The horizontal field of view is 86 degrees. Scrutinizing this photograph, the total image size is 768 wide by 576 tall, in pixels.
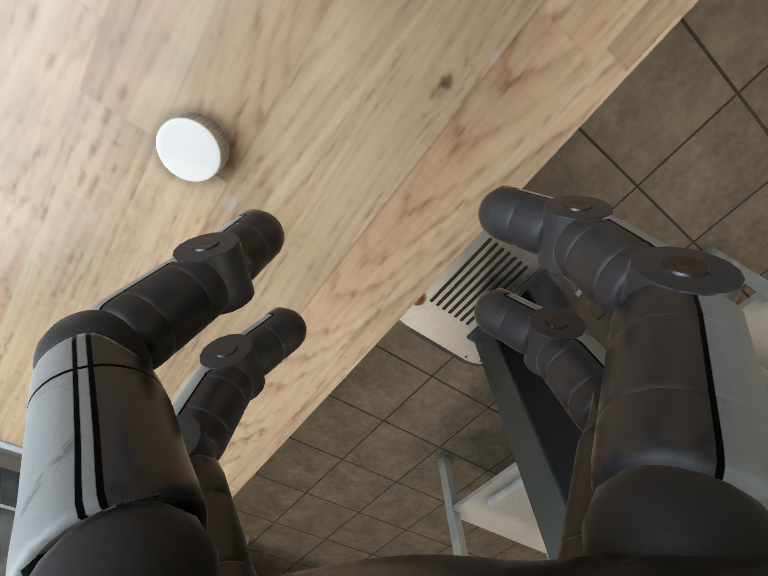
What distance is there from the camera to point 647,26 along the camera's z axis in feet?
0.688

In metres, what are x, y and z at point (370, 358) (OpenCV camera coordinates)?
(-0.050, 0.264, 1.528)

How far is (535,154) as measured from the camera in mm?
242

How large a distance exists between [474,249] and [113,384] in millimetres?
1000

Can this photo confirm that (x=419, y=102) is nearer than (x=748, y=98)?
Yes

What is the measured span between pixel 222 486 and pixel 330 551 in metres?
2.619

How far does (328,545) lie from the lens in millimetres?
2240

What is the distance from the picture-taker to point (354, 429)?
173.8 centimetres

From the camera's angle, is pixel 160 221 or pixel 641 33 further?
pixel 160 221

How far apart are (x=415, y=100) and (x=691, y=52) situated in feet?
3.954

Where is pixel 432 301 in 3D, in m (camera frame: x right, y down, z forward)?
(0.130, 0.036, 1.095)

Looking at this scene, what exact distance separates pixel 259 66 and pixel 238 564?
21.9 cm

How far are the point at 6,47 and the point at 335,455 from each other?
1841 mm

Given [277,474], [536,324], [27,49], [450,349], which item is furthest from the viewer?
[277,474]

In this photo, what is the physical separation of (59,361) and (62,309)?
0.282 metres

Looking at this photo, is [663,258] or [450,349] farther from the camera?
[450,349]

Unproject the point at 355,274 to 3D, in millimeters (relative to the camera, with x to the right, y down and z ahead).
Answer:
(-20, -9, 281)

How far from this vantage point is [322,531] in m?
2.161

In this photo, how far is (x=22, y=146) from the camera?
229mm

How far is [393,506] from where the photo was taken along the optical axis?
2061mm

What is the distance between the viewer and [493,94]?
224 millimetres

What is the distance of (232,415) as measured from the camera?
0.365 feet

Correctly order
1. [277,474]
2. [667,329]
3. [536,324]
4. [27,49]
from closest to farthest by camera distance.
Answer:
1. [667,329]
2. [536,324]
3. [27,49]
4. [277,474]
